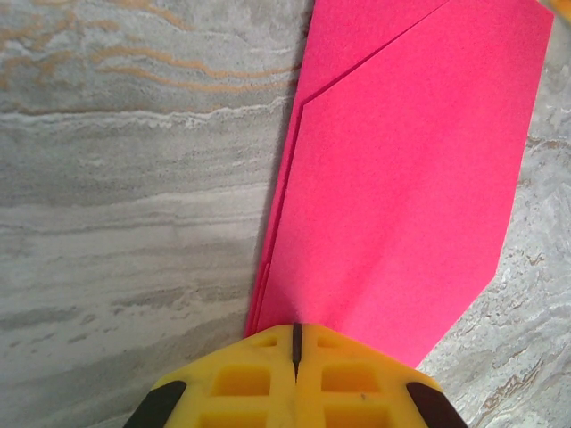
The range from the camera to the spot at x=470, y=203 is 4.8 in.
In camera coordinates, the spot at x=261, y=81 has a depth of 3.0 in.
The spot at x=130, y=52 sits 2.4 in from the camera.
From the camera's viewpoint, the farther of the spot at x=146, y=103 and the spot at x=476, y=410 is the spot at x=476, y=410.
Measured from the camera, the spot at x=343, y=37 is 3.2 in away.
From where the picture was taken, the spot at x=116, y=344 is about 2.8 in away.
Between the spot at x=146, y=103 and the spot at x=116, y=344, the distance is 1.9 in.
